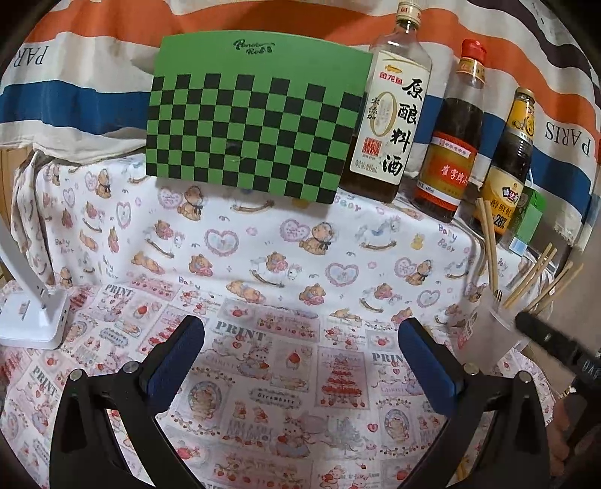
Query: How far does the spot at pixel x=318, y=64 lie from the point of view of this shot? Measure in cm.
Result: 12.6 centimetres
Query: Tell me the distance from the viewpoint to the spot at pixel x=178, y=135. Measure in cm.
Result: 15.4 centimetres
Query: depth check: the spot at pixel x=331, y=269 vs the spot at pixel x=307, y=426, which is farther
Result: the spot at pixel x=331, y=269
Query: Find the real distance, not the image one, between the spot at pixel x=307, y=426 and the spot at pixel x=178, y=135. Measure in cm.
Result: 26.3 centimetres
